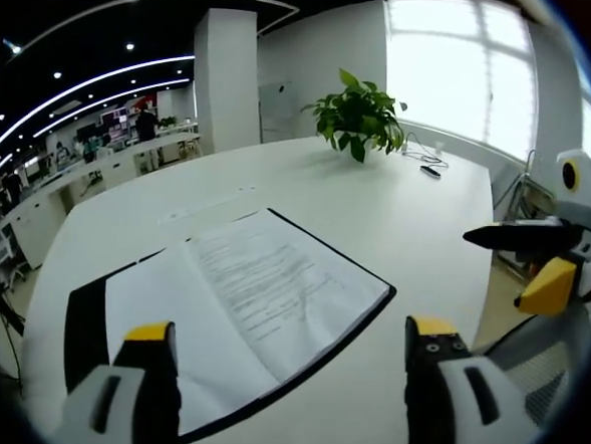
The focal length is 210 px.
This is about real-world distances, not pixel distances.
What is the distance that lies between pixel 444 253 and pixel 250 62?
10.138 ft

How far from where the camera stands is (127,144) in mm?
2994

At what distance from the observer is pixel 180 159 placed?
13.256 ft

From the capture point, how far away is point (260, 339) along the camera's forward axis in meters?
0.20

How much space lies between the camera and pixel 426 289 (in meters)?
0.26

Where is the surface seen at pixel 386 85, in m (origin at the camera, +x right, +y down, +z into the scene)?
(1.049, -1.552, 1.880)

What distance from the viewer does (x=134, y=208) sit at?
499 millimetres

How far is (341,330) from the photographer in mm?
203

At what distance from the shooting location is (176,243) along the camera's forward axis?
1.141 feet

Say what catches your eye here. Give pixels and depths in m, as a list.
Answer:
- open folder (258,286): 0.264 m

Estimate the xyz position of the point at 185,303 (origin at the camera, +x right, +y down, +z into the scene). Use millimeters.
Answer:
(-145, 107, 235)

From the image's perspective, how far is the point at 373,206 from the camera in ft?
1.58

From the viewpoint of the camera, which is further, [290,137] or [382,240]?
[290,137]

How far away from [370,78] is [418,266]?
8.305 feet

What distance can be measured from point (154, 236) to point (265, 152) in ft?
2.37

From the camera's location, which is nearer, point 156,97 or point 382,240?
point 382,240

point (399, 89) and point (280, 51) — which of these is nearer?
point (399, 89)

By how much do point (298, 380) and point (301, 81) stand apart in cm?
339.9
